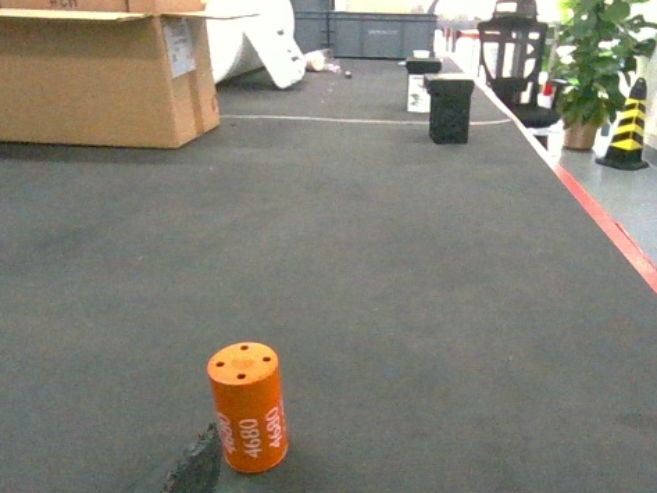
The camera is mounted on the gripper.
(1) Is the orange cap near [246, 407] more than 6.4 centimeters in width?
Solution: no
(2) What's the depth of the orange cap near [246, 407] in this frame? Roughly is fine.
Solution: 14 inches
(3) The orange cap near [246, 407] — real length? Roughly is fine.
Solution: 3 inches
